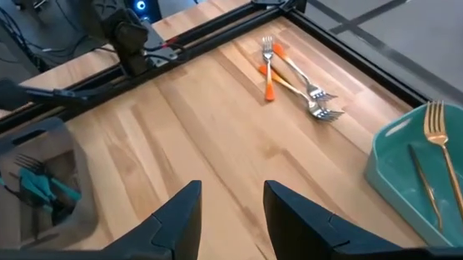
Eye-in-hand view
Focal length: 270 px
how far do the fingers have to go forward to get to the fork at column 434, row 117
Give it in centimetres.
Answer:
The fork at column 434, row 117 is 27.0 cm ahead.
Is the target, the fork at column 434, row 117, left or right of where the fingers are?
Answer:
Should be right.
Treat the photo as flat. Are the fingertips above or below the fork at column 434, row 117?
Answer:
The fingertips appear below the fork at column 434, row 117 in the photo.
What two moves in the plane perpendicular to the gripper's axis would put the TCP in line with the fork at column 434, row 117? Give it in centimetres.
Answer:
It's 29.7 cm right and 3.6 cm down.
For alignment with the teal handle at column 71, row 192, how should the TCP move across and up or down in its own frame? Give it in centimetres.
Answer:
Shift 25.1 cm left and 17.5 cm down.
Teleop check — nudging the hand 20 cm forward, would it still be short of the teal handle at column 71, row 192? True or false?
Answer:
true
